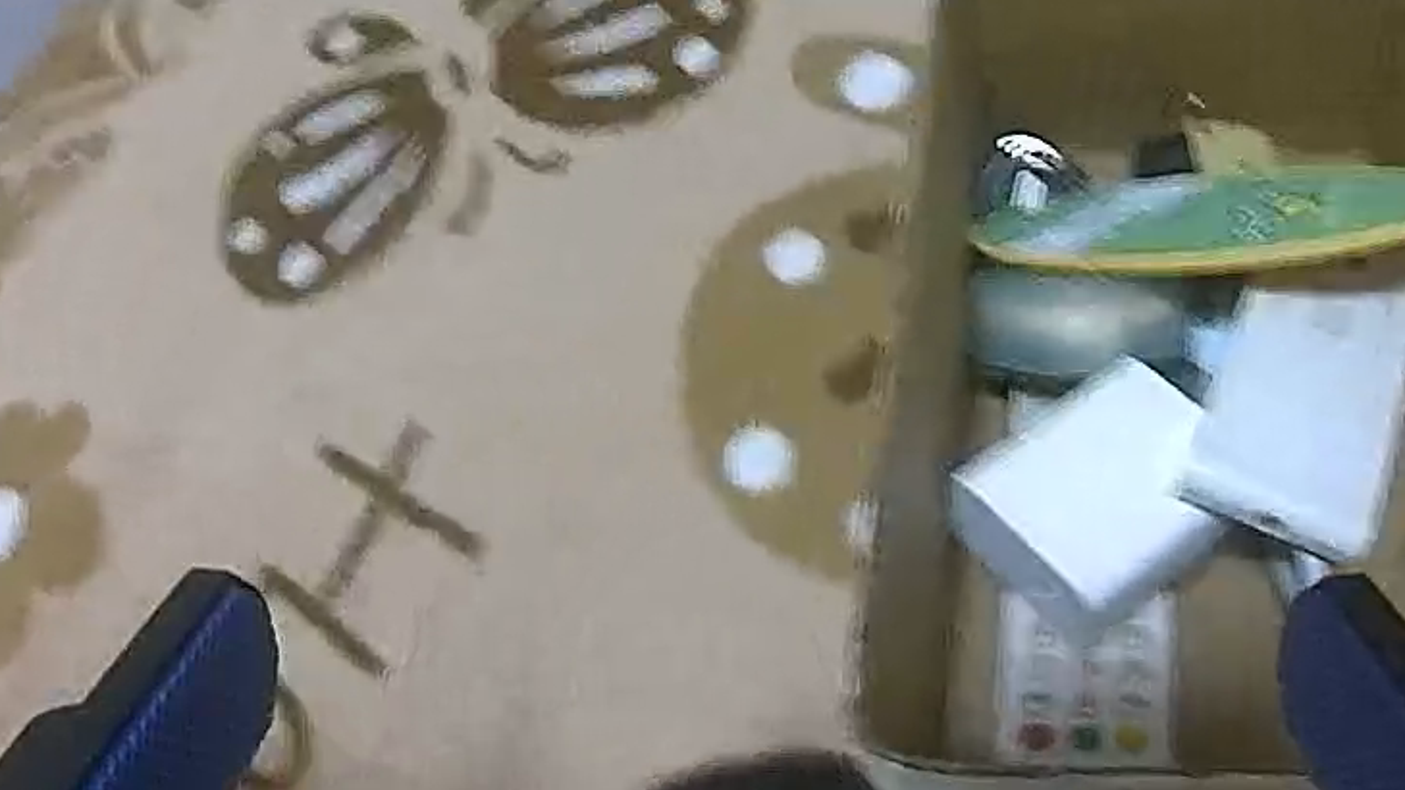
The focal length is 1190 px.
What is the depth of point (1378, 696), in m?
0.087
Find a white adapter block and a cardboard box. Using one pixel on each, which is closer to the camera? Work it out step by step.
White adapter block: pixel (1074, 511), depth ~ 27.7 cm
Cardboard box: pixel (1074, 16), depth ~ 36.3 cm
Depths: 27.7 < 36.3
Closer: white adapter block
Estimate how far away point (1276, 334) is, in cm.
28.8
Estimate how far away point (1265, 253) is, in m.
0.279
